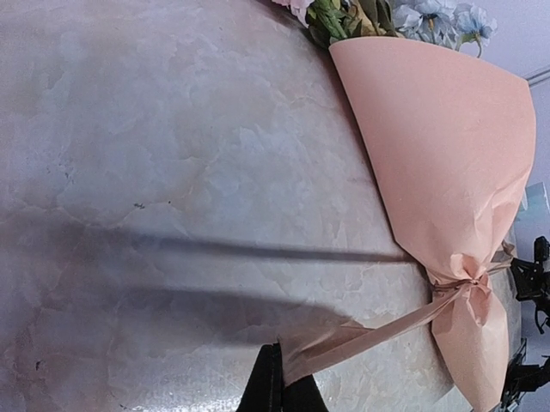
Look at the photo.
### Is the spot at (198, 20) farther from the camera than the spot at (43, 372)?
yes

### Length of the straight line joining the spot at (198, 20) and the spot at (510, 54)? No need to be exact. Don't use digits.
eighty-two centimetres

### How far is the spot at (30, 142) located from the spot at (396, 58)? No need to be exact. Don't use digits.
twenty-four centimetres

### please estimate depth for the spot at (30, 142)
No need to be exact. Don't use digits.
eleven centimetres

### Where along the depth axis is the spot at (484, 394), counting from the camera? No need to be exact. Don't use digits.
twenty-two centimetres

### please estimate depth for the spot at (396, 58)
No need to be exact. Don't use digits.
twenty centimetres

